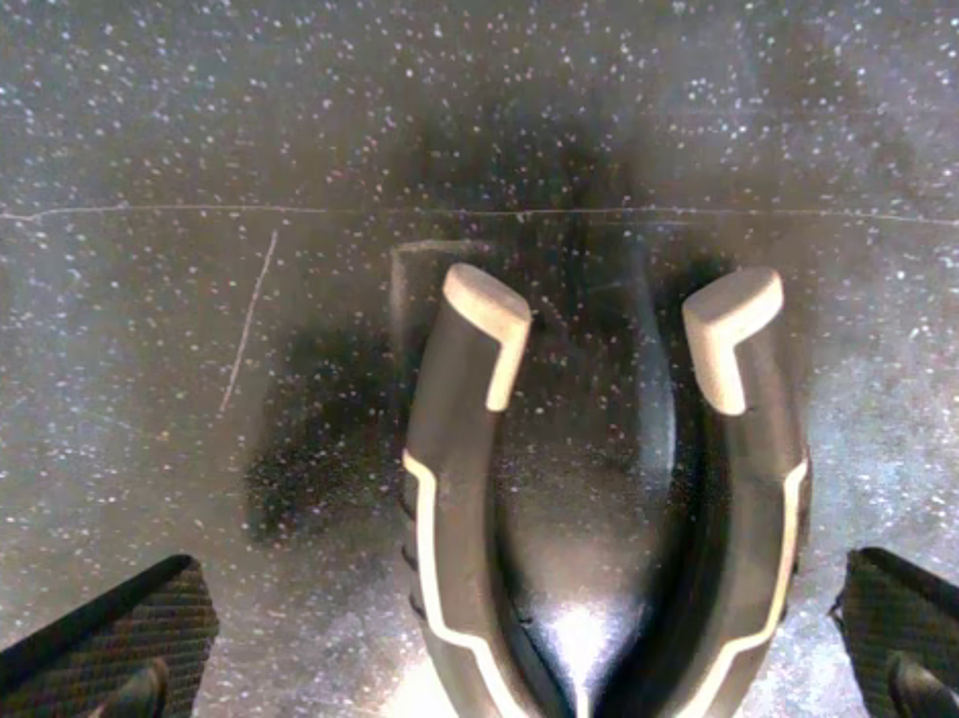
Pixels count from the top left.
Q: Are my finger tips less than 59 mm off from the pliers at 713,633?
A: Yep.
